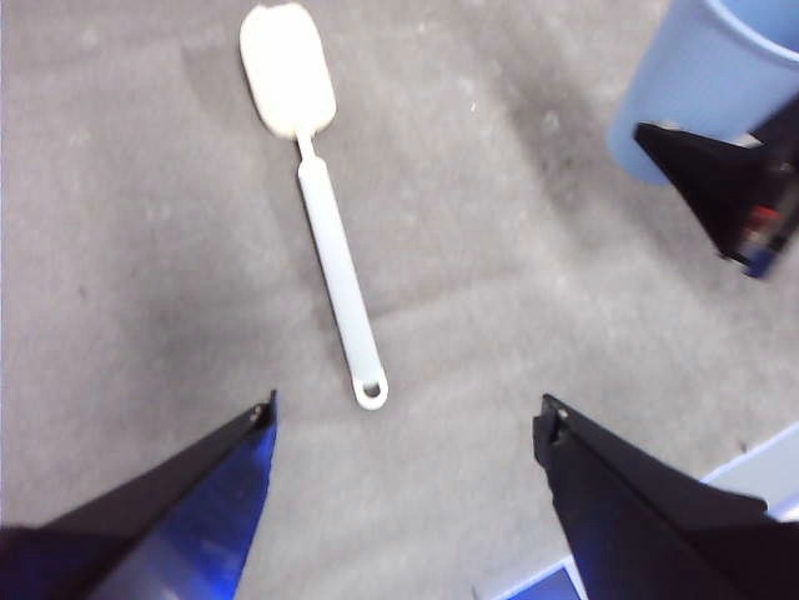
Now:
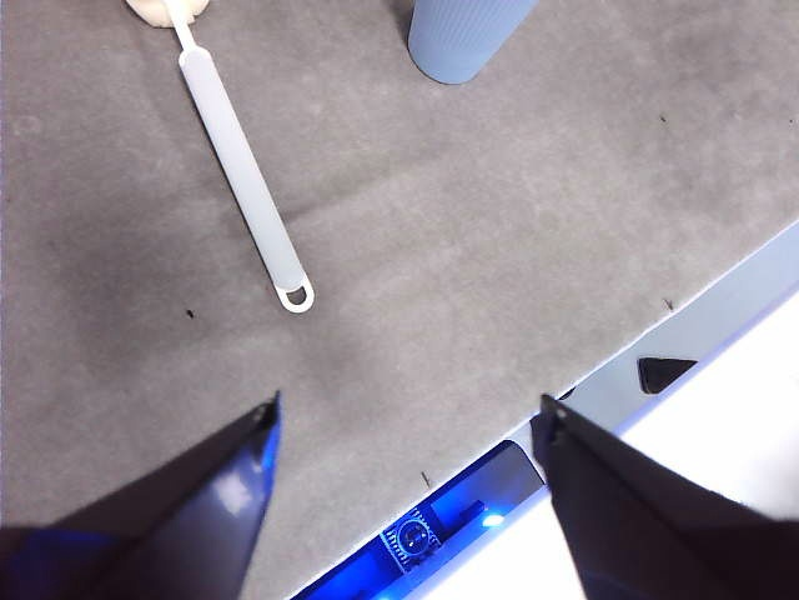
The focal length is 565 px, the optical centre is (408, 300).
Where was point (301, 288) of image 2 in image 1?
[376, 383]
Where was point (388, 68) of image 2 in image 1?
[480, 188]
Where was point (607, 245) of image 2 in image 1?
[680, 377]
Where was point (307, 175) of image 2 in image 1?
[395, 278]
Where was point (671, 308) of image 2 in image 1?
[743, 449]
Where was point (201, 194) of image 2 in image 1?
[299, 286]
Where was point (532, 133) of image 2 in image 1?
[611, 259]
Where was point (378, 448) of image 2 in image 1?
[432, 557]
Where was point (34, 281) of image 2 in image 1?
[142, 349]
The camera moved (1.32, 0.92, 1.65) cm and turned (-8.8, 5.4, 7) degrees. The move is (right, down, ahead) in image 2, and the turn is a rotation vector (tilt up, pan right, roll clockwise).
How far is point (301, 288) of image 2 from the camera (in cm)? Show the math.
Match in image 1: (376, 383)
Lens distortion: small
Without the rotation = (376, 383) rotated by (8.8, -5.4, -7) degrees = (328, 303)
Disparity in x = 328 - 301 = 27 px
Pixels from centre = 328 - 408 = -80 px
Depth = (focal length × move right - pixels from centre × move ahead) / disparity = (565 × 1.32 - (-80) × 1.65) / 27 = (745.8 - (-132)) / 27 = 877.8 / 27 = 32.5 cm
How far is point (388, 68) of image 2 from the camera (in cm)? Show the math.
Match in image 1: (480, 188)
Lens distortion: small
Without the rotation = (480, 188) rotated by (8.8, -5.4, -7) degrees = (408, 90)
Disparity in y = 90 - 68 = 22 px
Pixels from centre = 90 - 300 = -210 px
Depth = (focal length × move down - pixels from centre × move ahead) / disparity = (565 × 0.92 - (-210) × 1.65) / 22 = (519.8 - (-346.5)) / 22 = 866.3 / 22 = 39.4 cm
